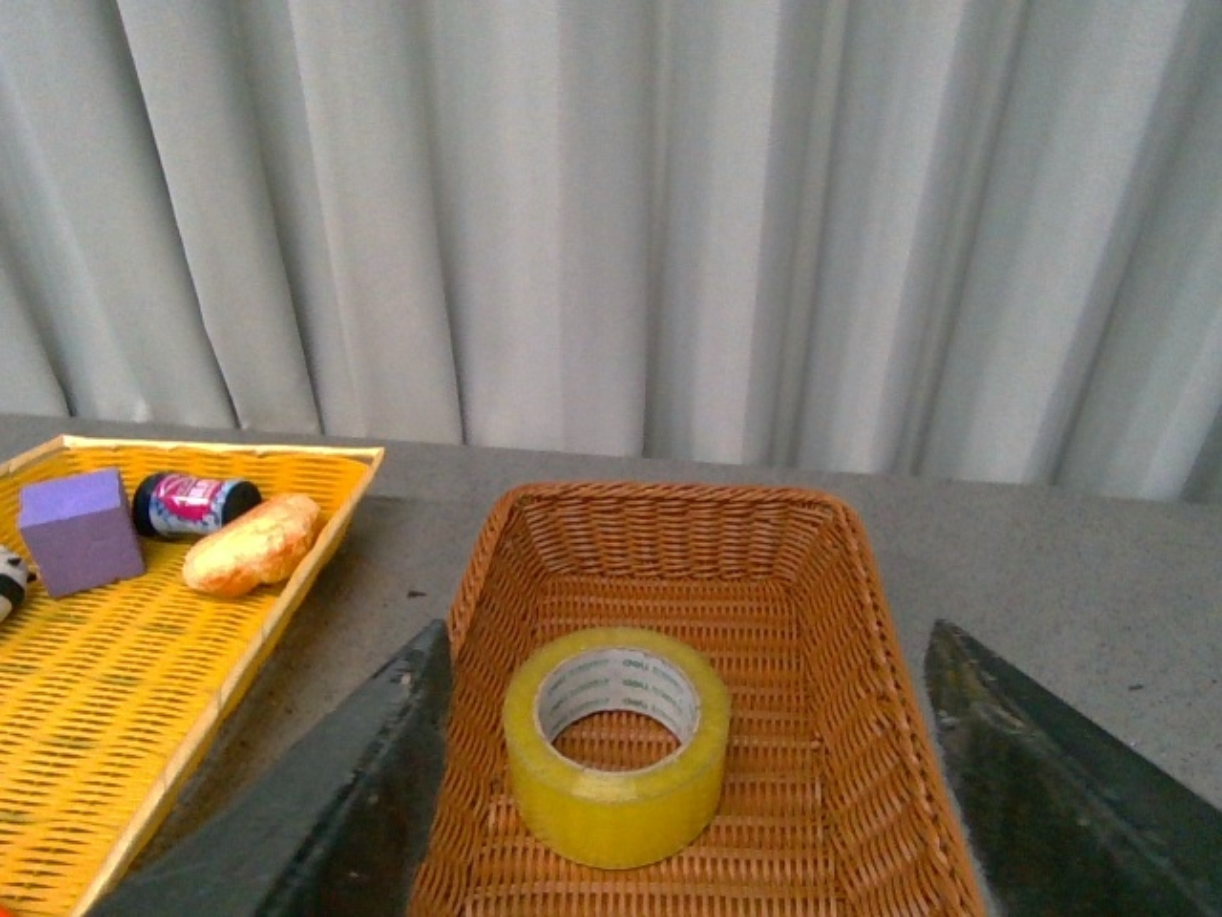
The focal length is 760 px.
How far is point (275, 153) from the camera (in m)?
0.62
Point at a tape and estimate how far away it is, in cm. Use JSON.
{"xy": [615, 799], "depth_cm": 32.9}
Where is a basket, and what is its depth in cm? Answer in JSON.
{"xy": [850, 755], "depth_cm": 38.0}
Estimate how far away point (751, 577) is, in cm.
53.1
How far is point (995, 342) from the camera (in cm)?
63.8
